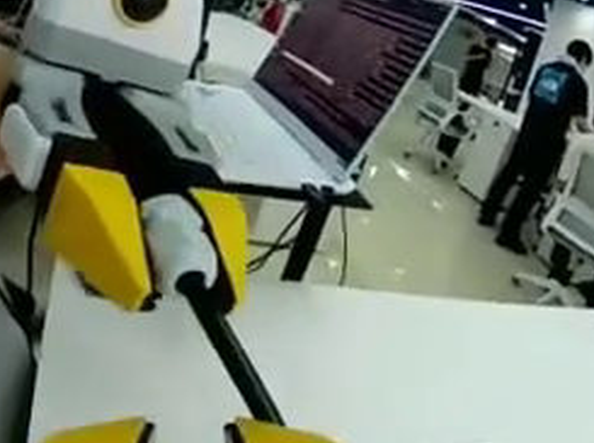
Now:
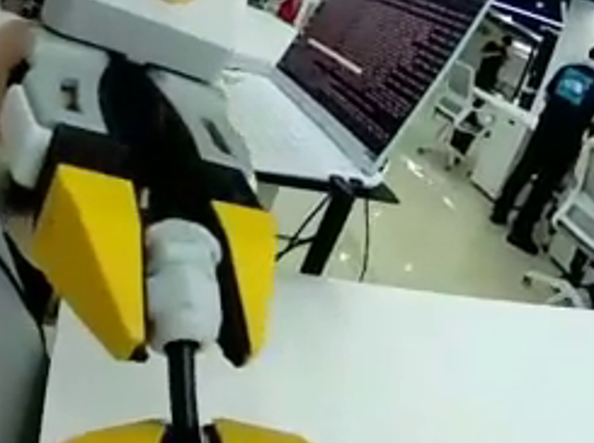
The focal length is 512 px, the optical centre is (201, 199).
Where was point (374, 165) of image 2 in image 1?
[346, 173]
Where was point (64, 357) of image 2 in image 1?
[50, 363]
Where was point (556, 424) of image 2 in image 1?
[537, 419]
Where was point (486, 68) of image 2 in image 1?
[471, 71]
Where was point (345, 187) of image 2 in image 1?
[317, 195]
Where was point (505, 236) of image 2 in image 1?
[493, 237]
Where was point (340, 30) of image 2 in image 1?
[312, 41]
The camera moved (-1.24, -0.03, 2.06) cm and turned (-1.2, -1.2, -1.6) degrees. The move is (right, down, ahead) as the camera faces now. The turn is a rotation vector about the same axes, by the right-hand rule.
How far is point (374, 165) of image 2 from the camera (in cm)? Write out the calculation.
Match in image 1: (346, 173)
Lens distortion: too large to triangulate
Estimated depth ≈ 51.7 cm
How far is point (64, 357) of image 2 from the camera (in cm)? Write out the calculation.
Match in image 1: (50, 363)
Lens distortion: too large to triangulate
Estimated depth ≈ 39.6 cm
